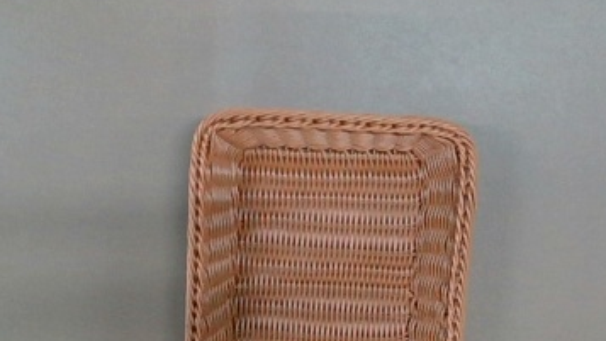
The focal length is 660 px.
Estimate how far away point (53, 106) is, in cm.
60.8
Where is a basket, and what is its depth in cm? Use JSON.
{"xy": [331, 221], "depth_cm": 62.1}
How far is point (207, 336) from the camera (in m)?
0.595
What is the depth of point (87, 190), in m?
0.618
